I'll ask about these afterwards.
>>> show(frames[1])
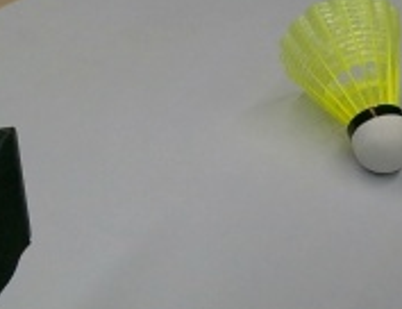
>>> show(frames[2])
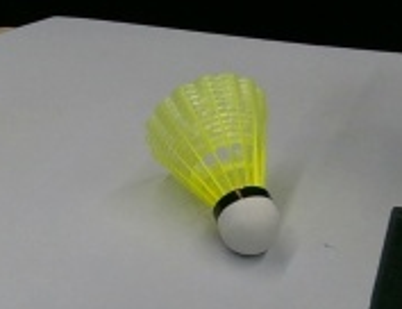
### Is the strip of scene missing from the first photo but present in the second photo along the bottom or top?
top

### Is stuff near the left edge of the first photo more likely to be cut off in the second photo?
yes

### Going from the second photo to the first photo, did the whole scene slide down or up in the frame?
up

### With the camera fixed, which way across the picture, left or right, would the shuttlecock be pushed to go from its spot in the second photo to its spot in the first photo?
right

